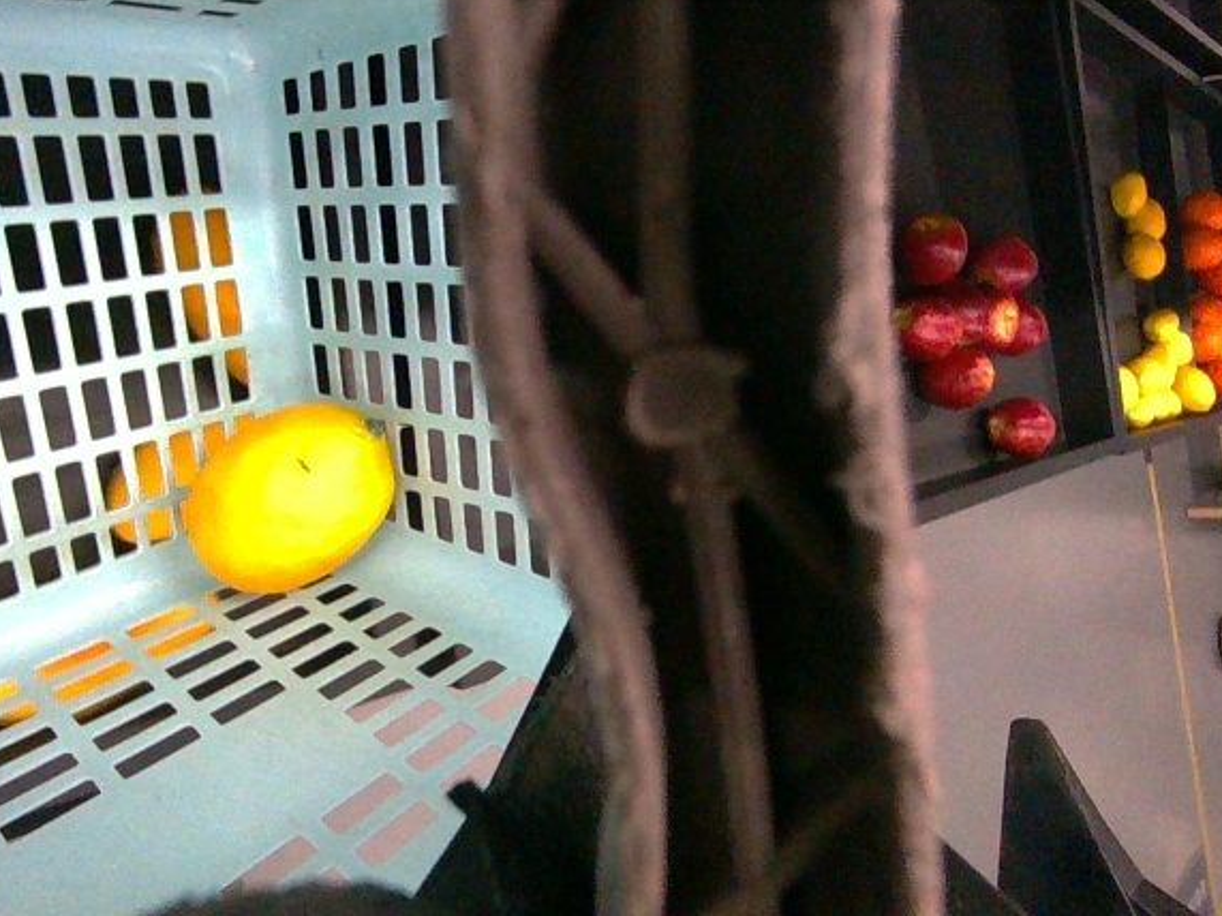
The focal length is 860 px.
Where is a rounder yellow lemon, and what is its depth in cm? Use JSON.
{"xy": [289, 499], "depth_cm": 30.1}
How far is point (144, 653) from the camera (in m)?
0.289
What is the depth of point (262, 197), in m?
0.317
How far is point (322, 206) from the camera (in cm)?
30.8
